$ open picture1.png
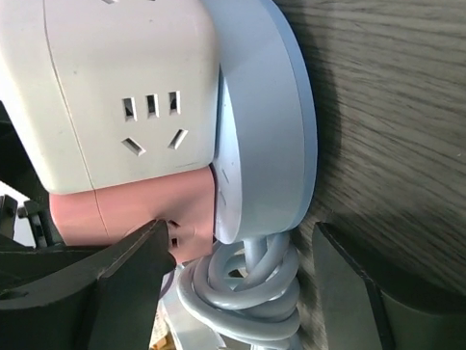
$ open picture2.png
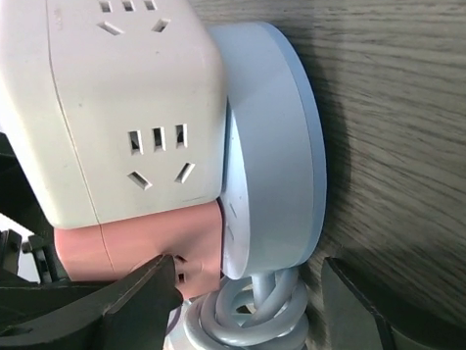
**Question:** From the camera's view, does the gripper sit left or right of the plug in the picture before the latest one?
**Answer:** right

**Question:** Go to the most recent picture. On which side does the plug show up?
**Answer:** left

